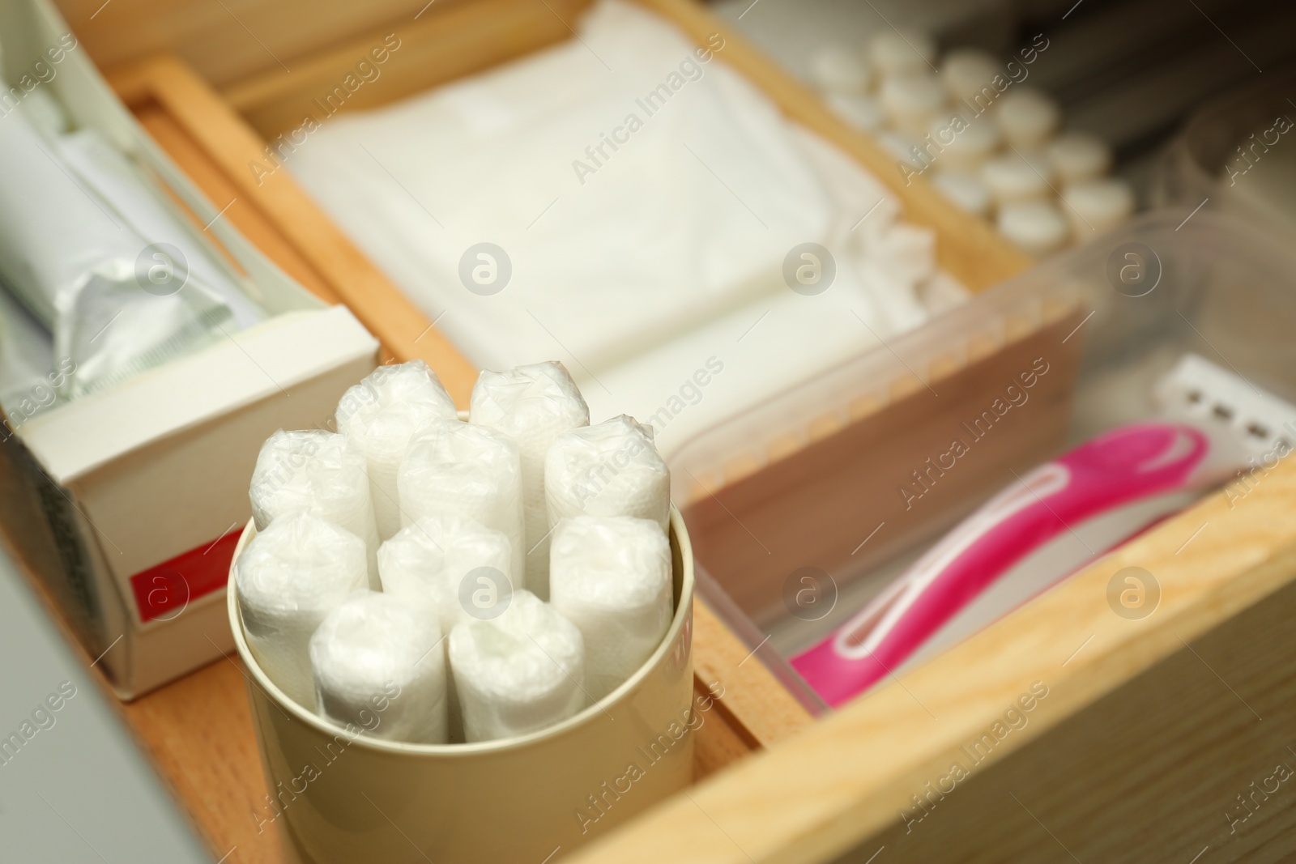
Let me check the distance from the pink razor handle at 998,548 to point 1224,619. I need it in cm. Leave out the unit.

10.9

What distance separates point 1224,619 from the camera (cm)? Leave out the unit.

19.0

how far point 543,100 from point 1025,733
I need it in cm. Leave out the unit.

23.6

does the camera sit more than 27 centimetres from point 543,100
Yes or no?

Yes.

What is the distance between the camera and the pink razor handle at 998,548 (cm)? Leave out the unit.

29.9

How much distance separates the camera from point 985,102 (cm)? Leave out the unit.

40.7

